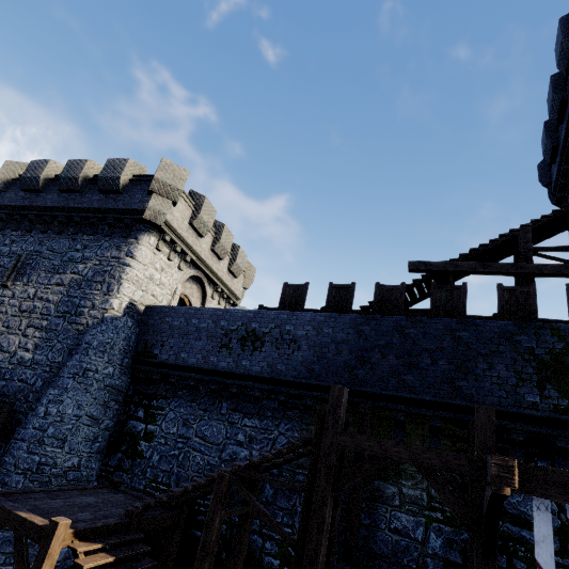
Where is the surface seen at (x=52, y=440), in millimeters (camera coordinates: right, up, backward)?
(-8057, -5476, -12181)

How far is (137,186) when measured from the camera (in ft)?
56.1

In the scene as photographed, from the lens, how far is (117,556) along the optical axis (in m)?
7.49

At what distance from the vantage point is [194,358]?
13854 millimetres

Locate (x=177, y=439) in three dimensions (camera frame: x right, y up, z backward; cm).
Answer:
(-405, -595, -1309)

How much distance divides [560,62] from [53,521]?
73.1ft

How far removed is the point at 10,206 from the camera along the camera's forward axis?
18.9 metres

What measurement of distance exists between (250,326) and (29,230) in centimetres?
1330

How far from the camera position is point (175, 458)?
1277 centimetres

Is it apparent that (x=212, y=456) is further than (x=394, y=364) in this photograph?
Yes

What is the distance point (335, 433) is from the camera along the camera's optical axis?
737cm

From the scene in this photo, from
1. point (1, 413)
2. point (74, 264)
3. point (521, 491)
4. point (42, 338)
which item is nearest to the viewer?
point (521, 491)

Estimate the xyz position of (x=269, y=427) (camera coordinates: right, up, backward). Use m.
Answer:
(-0.49, -5.01, -11.78)

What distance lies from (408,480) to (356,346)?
414cm

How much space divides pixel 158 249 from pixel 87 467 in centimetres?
942

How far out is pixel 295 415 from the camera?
11.6 m

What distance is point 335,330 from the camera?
1182cm

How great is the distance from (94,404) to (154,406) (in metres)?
2.16

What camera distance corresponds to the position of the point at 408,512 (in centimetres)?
904

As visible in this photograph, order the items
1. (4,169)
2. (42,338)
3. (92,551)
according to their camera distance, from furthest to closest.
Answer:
(4,169) > (42,338) > (92,551)

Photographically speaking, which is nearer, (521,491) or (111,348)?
(521,491)

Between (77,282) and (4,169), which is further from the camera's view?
(4,169)

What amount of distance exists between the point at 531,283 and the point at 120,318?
15.7 metres
